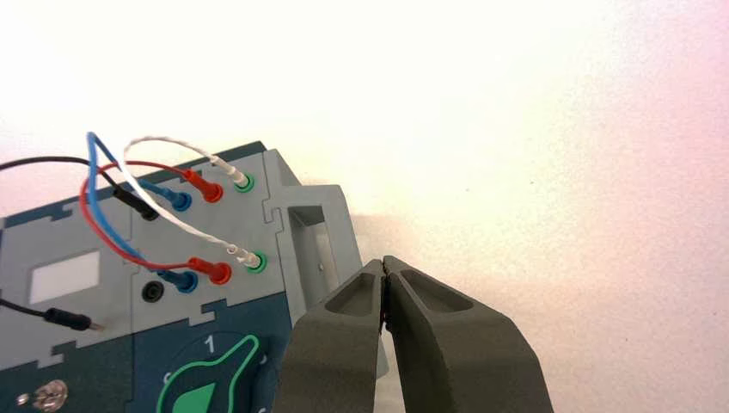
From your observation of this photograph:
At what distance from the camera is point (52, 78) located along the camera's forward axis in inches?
17.27

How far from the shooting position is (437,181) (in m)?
0.32

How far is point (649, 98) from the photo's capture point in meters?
0.32

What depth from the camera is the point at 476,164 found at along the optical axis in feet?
1.05

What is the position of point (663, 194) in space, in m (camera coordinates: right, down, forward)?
(0.244, -0.011, 0.290)

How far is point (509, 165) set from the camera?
0.32 meters

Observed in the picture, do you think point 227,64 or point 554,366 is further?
point 227,64

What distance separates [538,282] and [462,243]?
0.208 ft

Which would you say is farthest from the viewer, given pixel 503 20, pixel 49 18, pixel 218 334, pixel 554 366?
pixel 49 18

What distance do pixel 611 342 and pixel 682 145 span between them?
0.586 feet

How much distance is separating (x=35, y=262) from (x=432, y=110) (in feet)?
1.10

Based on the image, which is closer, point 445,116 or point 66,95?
point 445,116

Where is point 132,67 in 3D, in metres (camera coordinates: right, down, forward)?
(-0.266, -0.166, 0.426)

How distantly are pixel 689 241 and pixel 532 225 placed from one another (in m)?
0.11

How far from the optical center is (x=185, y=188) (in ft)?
0.84

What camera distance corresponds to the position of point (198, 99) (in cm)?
39.4

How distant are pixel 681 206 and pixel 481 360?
315 millimetres

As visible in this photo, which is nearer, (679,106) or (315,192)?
(315,192)

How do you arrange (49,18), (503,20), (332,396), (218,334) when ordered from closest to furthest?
1. (332,396)
2. (218,334)
3. (503,20)
4. (49,18)

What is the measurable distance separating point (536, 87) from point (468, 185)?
0.12 m

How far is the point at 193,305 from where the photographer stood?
22.2 cm

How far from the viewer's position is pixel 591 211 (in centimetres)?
29.3

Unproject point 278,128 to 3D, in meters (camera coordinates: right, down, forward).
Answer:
(-0.081, -0.080, 0.365)
